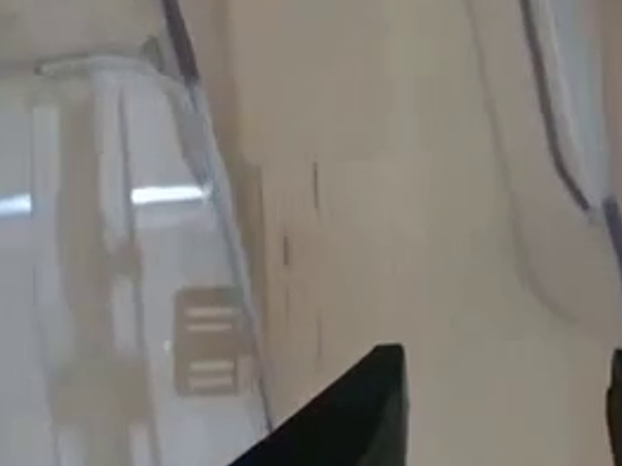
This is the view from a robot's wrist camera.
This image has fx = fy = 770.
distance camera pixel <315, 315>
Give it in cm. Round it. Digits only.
24
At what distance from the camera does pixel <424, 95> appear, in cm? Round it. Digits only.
24
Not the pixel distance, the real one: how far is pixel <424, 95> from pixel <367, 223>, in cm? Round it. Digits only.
4
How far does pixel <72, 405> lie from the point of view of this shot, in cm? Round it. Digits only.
24
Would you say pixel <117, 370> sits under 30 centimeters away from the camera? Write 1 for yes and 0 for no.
1
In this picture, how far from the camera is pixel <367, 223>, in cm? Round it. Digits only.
24
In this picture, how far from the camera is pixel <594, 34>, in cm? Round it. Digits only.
24
